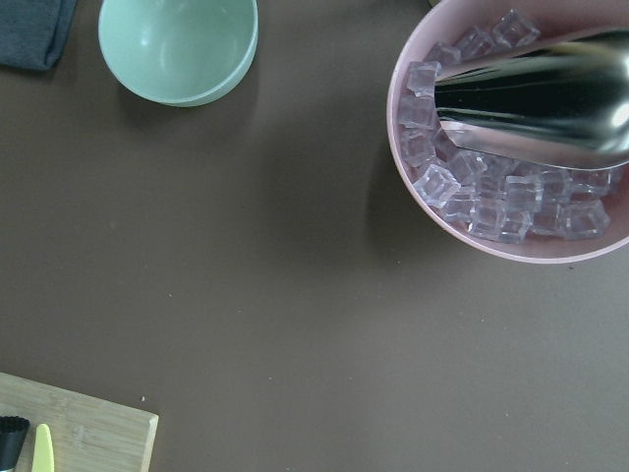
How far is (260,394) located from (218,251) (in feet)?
0.43

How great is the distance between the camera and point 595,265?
376 mm

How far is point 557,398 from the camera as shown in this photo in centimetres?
37.0

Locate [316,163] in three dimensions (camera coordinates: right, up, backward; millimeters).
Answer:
(1, 63, -405)

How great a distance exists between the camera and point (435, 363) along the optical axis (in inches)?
15.06

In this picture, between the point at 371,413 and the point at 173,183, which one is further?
the point at 173,183

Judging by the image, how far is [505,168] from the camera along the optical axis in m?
0.33

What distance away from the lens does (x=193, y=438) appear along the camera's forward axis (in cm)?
39.9

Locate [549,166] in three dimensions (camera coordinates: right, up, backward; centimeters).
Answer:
(16.8, 4.9, -32.7)

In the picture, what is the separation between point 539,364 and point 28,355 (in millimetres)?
454

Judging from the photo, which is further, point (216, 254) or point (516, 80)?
point (216, 254)

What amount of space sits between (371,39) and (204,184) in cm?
19.9

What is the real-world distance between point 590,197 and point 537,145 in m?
0.06

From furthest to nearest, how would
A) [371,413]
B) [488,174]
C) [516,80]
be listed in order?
1. [371,413]
2. [488,174]
3. [516,80]

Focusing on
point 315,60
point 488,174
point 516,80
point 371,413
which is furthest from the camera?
point 315,60

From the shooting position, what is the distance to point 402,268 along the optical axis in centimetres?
39.1

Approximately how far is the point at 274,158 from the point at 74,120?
199 mm

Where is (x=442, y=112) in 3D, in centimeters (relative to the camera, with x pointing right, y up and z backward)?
(8.8, 8.4, -31.5)

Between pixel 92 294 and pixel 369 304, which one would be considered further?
pixel 92 294

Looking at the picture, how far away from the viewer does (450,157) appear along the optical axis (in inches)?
13.16

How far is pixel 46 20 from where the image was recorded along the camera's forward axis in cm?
43.3

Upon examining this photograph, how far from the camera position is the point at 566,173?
12.83 inches

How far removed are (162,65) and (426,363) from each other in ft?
1.16
